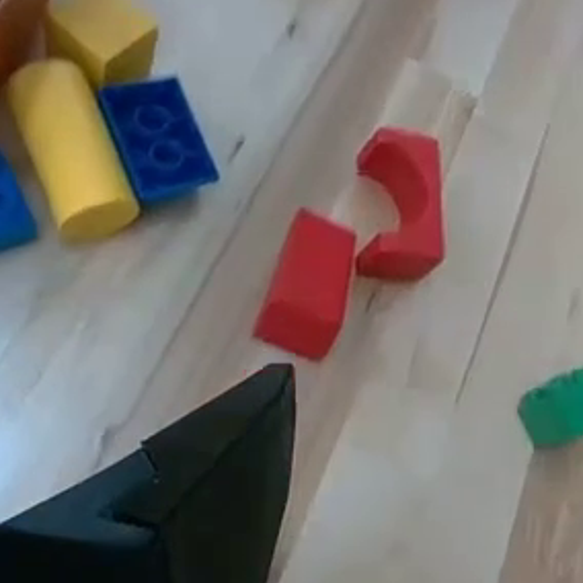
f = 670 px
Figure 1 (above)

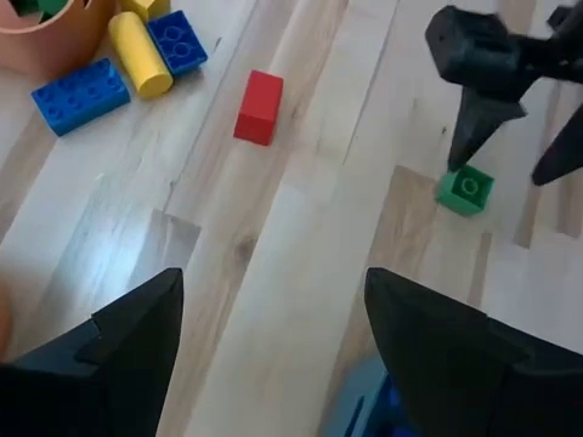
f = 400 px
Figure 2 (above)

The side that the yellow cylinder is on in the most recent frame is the left.
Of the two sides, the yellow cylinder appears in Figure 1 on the left.
